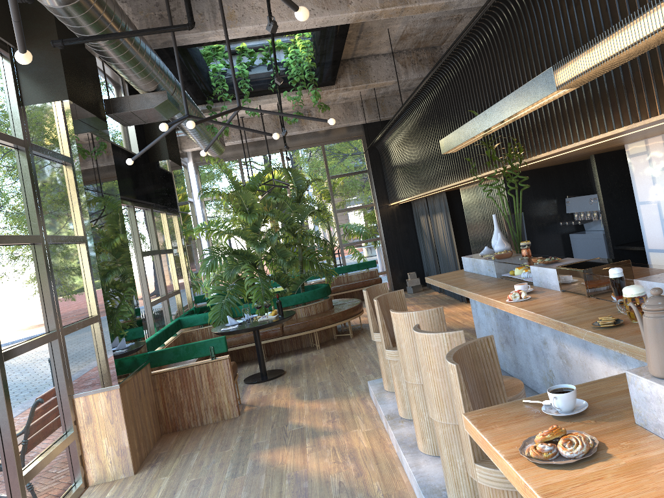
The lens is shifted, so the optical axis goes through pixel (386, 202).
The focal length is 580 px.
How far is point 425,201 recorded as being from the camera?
39.1ft

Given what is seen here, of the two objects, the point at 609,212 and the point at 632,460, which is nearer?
the point at 632,460

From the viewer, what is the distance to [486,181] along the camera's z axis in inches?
324

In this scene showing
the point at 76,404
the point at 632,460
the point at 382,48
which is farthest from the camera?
the point at 382,48

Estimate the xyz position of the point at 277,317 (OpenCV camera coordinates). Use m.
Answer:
(-1.41, 1.48, 7.46)

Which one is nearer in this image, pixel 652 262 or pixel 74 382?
pixel 74 382

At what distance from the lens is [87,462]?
15.9 ft

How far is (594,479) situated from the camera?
4.49 ft

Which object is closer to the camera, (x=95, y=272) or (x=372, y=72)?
(x=95, y=272)

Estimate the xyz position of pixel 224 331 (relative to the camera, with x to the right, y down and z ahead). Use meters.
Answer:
(-2.02, 1.59, 7.15)

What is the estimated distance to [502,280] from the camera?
4.89 meters

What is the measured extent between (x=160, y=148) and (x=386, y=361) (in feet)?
18.0

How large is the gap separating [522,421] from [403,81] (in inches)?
330

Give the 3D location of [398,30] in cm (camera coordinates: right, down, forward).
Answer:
(17, -255, 852)

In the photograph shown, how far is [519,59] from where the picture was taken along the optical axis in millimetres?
5267

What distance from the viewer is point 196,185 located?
42.1 feet

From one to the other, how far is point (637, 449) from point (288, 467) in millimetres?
3573

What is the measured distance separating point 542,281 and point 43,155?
4.25 metres

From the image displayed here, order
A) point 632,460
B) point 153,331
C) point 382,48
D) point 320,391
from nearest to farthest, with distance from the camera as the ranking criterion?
point 632,460, point 320,391, point 153,331, point 382,48

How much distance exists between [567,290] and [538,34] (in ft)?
7.54

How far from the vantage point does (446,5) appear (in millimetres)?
6461

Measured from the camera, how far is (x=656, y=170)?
17.2 ft

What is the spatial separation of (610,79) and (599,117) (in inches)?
11.7
